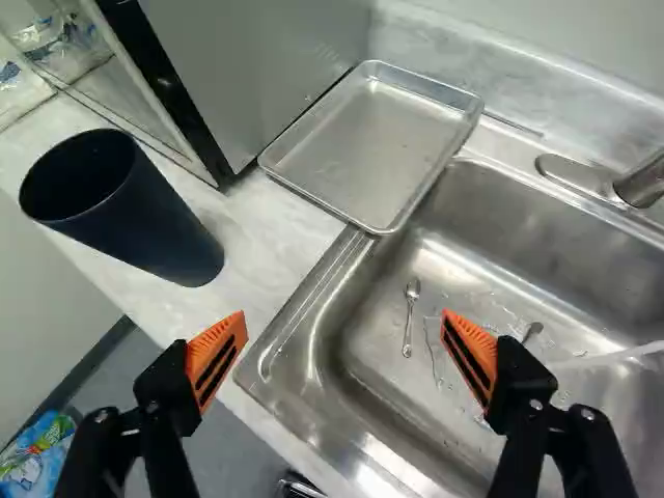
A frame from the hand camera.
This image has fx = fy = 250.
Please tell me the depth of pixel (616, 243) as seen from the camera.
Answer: approximately 35.9 centimetres
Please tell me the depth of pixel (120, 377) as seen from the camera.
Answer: approximately 109.3 centimetres
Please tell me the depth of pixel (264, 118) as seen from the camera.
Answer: approximately 33.8 centimetres
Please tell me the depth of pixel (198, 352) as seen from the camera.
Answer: approximately 13.3 centimetres
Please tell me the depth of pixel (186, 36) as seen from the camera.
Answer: approximately 21.2 centimetres
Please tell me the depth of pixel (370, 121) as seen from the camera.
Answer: approximately 42.9 centimetres
